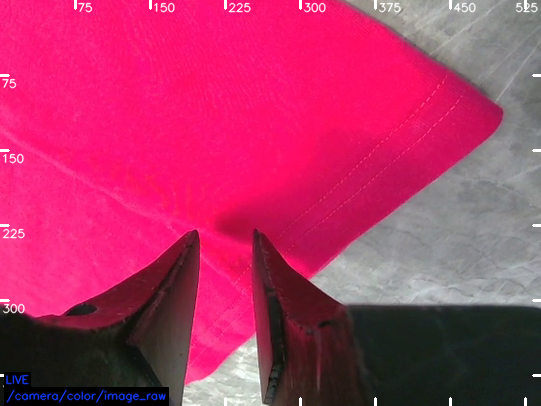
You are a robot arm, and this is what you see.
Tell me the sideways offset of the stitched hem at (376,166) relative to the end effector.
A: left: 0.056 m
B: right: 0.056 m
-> B
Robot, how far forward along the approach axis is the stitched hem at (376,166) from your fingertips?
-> 0.016 m.
